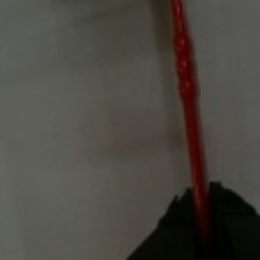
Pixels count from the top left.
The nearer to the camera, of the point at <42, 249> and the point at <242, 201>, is the point at <242, 201>.
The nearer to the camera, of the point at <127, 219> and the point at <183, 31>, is the point at <183, 31>.
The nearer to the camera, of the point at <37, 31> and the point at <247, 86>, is the point at <247, 86>.
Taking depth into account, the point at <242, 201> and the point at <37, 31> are 15 cm apart.
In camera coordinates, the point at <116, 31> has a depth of 20 cm.
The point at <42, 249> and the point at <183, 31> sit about 17 cm from each other.
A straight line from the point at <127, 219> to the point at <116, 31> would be 8 cm long.
